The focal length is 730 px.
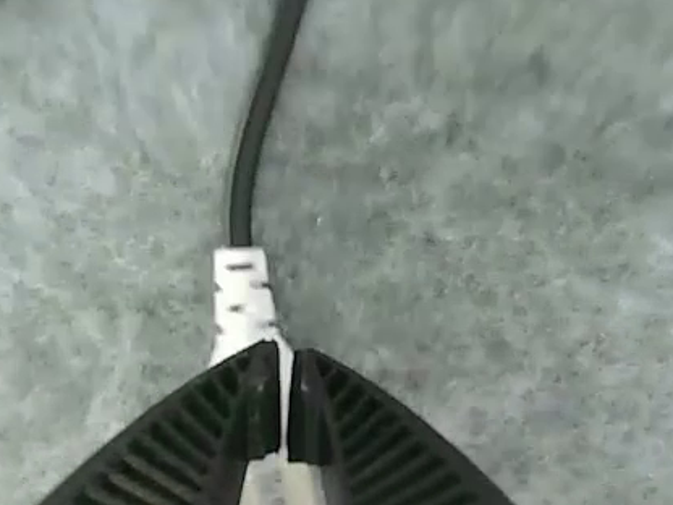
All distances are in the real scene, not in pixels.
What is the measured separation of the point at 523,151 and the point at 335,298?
4.4cm

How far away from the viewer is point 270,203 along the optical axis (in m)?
0.13

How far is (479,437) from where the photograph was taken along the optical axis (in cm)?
14.1

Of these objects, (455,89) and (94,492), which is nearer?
(94,492)

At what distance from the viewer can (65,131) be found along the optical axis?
0.13 m

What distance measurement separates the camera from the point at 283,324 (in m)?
0.14

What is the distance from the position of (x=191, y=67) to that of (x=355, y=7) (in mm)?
31

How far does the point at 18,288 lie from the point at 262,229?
0.151ft

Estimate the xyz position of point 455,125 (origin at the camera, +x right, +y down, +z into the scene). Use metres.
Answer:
(0.021, -0.023, 0.131)

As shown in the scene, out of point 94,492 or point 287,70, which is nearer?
point 94,492

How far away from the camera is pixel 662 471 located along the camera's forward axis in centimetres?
14.3

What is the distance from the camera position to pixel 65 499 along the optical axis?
0.294ft

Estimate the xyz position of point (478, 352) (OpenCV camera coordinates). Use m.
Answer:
(0.027, 0.019, 0.138)

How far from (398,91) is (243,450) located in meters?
0.07

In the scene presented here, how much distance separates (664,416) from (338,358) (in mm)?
64

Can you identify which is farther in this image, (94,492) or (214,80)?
(214,80)

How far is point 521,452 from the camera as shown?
0.465ft

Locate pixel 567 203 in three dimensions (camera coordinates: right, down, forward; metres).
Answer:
(0.042, -0.009, 0.134)

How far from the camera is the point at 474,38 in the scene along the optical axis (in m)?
0.13

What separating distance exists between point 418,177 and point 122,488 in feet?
0.24

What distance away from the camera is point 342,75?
13.0 cm
